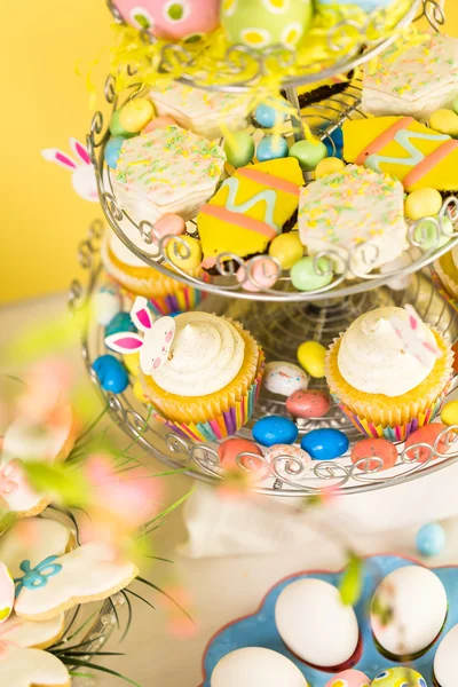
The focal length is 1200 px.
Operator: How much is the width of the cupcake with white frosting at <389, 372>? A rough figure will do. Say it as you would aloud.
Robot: three inches
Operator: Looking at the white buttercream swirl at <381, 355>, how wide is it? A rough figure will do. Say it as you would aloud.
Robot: two inches
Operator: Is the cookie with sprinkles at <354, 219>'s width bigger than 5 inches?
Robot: no
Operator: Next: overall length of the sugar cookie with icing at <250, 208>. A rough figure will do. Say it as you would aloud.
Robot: three inches
